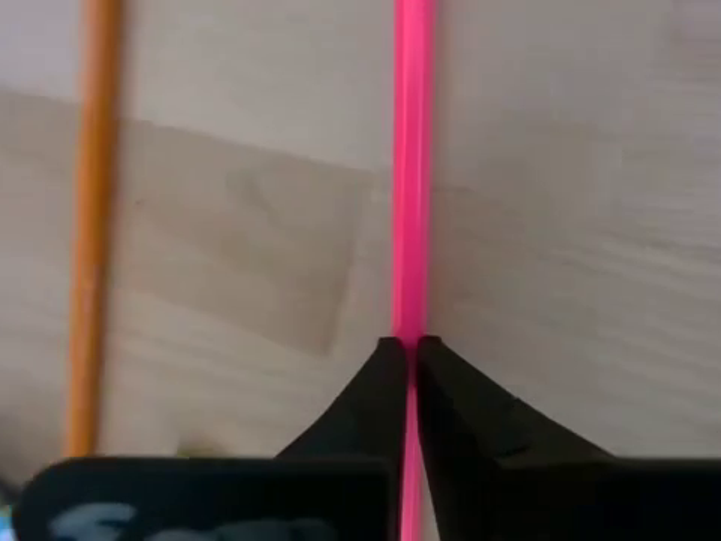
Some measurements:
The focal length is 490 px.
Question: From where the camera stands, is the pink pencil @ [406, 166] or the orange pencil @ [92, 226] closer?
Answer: pink pencil

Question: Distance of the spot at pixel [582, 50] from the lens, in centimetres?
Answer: 9.7

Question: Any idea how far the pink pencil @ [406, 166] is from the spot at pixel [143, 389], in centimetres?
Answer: 10.4

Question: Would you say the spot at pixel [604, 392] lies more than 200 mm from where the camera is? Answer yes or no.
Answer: no

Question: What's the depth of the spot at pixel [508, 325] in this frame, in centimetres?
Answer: 11.1

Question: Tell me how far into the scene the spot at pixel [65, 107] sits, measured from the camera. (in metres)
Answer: 0.136

